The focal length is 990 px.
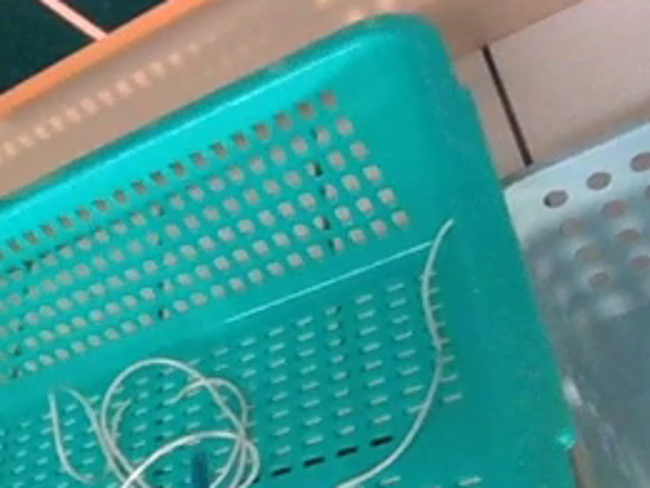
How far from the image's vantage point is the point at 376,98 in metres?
0.404

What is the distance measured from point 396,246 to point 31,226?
6.62 inches

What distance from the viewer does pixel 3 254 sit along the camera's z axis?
0.461 m

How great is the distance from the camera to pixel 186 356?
0.483 m

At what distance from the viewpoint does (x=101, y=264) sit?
0.465 meters

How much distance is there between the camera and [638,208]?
35.9cm

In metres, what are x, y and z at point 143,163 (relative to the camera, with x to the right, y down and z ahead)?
(-0.080, -0.035, 0.429)

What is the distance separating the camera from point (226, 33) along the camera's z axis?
1.621ft

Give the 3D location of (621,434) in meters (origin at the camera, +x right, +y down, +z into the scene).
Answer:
(0.101, 0.065, 0.363)

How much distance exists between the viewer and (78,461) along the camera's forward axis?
0.477 meters

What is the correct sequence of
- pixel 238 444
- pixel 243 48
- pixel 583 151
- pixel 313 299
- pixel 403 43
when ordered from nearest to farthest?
1. pixel 583 151
2. pixel 403 43
3. pixel 238 444
4. pixel 313 299
5. pixel 243 48

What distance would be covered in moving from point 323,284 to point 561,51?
0.161 m

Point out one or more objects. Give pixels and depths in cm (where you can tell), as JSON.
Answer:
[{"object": "blue cable", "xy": [198, 474]}, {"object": "teal basket", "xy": [126, 236], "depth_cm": 45.5}]

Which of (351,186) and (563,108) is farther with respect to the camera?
(563,108)

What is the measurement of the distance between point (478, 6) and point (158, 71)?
16.4 centimetres

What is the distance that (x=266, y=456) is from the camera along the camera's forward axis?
1.400 ft

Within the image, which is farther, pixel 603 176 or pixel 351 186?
pixel 351 186

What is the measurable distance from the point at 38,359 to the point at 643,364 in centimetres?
29.2
